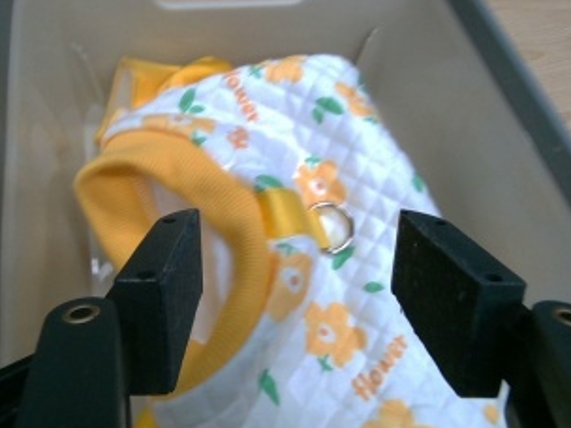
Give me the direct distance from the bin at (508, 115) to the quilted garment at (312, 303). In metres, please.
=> 0.110 metres
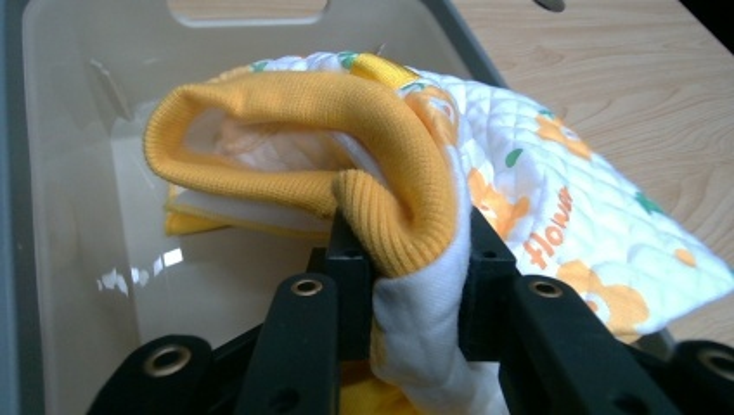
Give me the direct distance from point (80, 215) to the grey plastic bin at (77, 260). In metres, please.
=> 0.023 metres
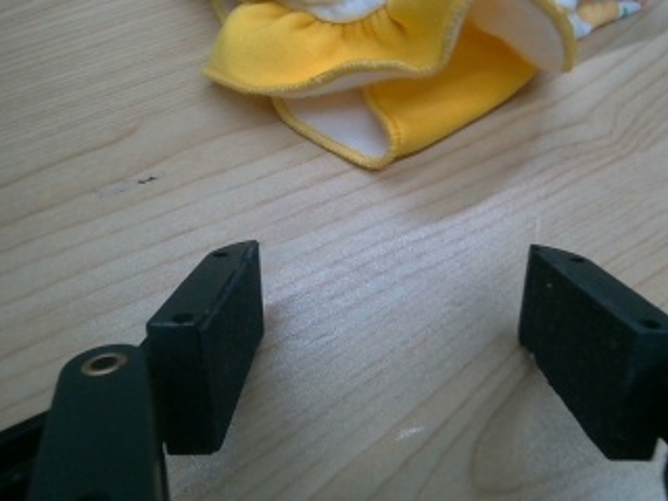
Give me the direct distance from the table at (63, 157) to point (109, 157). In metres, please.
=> 0.013 metres
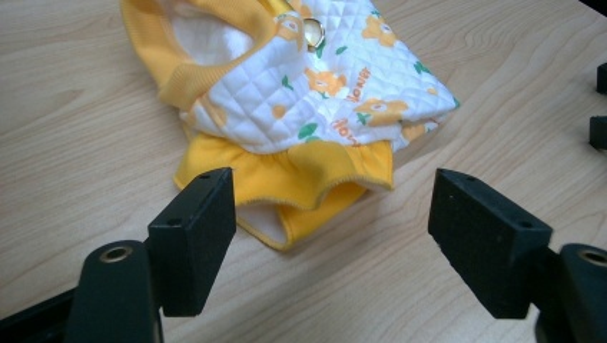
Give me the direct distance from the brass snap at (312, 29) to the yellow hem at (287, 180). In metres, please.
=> 0.125 metres
